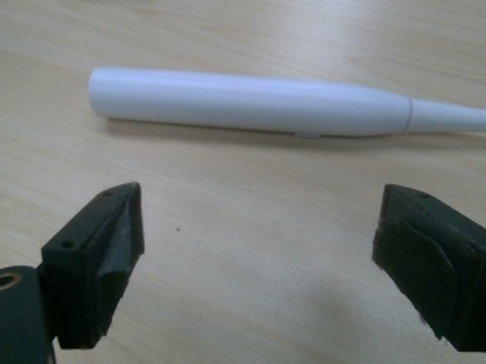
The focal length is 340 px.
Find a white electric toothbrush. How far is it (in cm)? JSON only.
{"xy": [249, 103], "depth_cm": 15.6}
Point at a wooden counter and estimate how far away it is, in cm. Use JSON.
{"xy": [19, 149], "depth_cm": 17.4}
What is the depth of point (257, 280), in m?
0.13
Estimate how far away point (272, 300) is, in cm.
12.9
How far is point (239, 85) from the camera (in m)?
0.16
